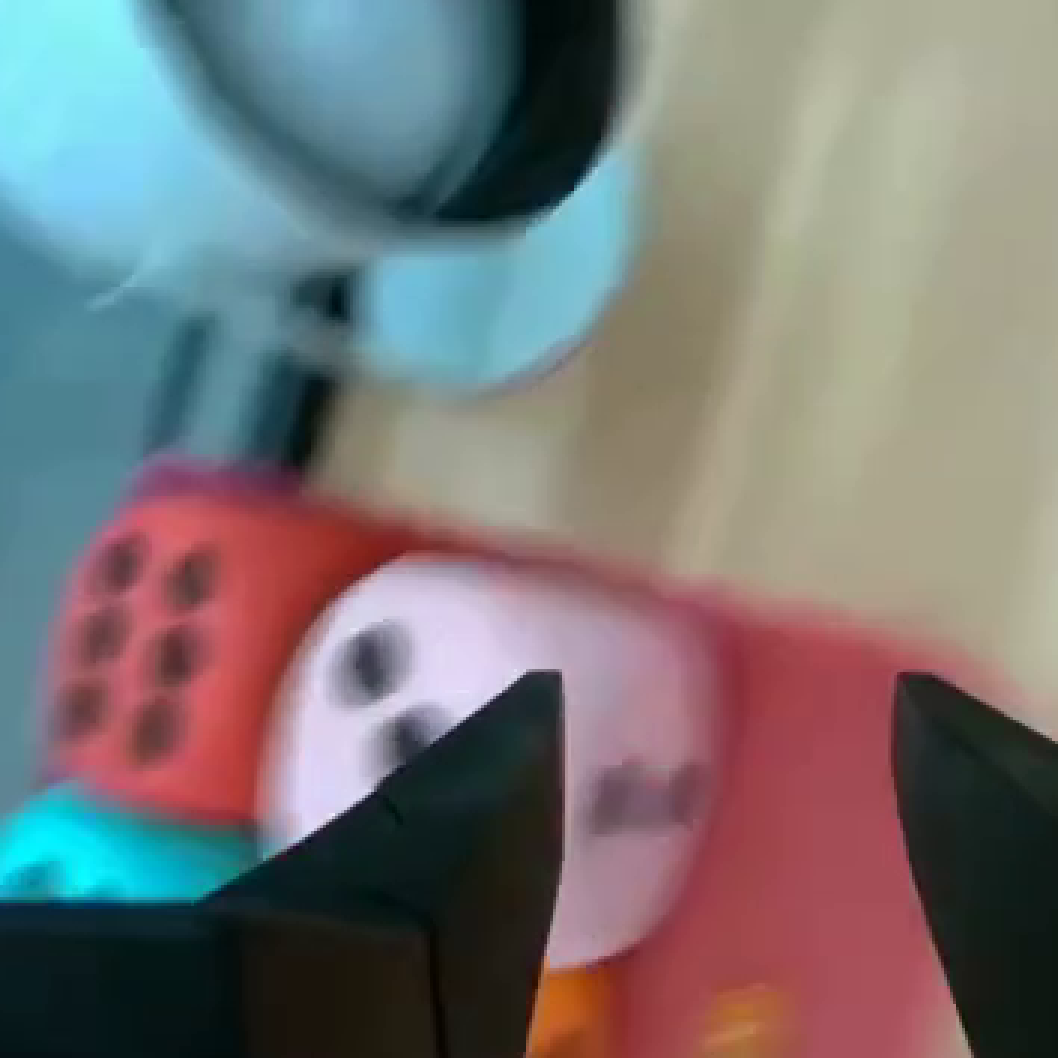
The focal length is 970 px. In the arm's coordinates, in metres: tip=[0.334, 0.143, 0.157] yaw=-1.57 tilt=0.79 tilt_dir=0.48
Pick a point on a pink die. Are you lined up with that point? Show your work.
Pink die: at (620, 700)
Going straight down, the gripper lands at: (932, 807)
Offset right in the image ~ -0.061 m
Offset up in the image ~ 0.023 m
Image right, in the arm's axes = (cos(yaw), sin(yaw)) = (cos(-1.57), sin(-1.57)) = (0.001, -1.000)
Image up, in the arm's axes = (-sin(yaw), cos(yaw)) = (1.000, 0.001)
Move = offset right * image right + offset up * image up = -0.061 * (0.001, -1.000) + 0.023 * (1.000, 0.001) = (0.023, 0.061) m
Goal = tip + move = (0.334, 0.143) + (0.023, 0.061) = (0.357, 0.204) m
Length of the move = sqrt(0.023**2 + 0.061**2) = 0.065 m
Lined up (within 0.02 m)? 0.065 >= 0.02, so no
